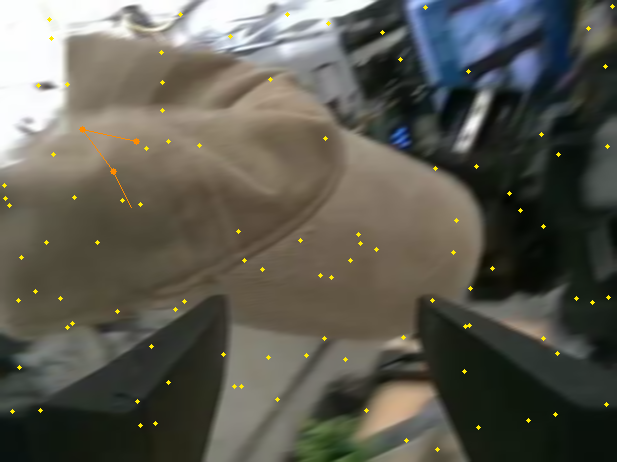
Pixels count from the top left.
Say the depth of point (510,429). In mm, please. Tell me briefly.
Point (510,429) sits about 71 millimeters away.
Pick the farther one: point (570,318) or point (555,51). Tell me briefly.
Point (555,51).
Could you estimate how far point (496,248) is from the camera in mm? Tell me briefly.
Roughly 314 millimeters from the viewpoint.
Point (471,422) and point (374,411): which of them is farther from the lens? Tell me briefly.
That's point (374,411).
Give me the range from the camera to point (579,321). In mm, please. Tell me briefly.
Approximately 619 millimeters.
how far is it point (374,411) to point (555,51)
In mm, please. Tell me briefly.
Roughly 1210 millimeters in a straight line.
